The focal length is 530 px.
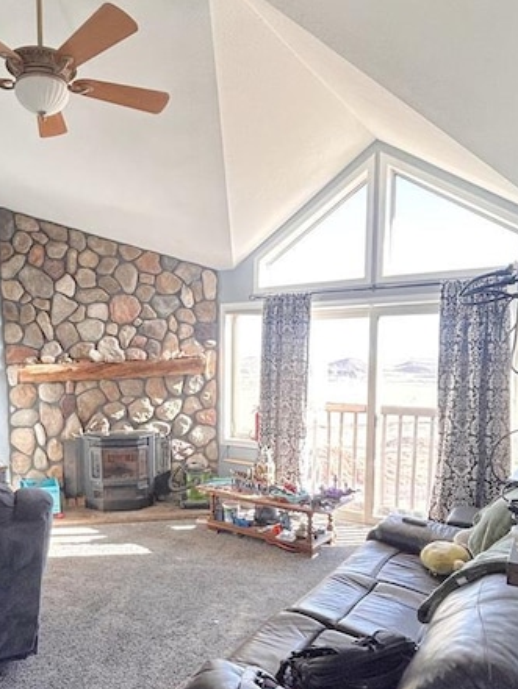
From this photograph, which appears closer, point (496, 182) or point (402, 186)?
point (496, 182)

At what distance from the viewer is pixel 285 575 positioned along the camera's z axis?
3514 mm

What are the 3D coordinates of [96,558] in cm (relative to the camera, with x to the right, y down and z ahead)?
(-123, 162, 366)

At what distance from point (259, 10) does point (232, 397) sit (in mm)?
3570

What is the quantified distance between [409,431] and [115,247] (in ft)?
10.7

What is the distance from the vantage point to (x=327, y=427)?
523cm

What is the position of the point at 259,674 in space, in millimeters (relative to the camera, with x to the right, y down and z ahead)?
(-5, 1009, 1521)

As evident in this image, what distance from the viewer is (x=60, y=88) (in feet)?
7.55

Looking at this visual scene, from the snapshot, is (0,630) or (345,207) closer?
(0,630)

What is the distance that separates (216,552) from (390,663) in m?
2.64

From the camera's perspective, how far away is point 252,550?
3.97 meters

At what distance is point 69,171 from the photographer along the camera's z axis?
400 cm

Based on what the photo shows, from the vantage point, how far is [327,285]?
5.00m

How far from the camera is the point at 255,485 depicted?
4430 mm

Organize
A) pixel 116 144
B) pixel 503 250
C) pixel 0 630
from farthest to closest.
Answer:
pixel 503 250 > pixel 116 144 > pixel 0 630

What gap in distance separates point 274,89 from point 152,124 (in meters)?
0.77

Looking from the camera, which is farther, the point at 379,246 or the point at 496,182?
the point at 379,246

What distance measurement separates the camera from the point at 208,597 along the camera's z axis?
3102mm

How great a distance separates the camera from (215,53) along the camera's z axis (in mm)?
2977

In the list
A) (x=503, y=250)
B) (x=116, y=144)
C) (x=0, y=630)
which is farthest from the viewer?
(x=503, y=250)

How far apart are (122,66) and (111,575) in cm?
315

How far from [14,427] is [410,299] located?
3817mm

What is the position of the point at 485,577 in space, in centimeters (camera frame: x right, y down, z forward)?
(60, 64, 149)
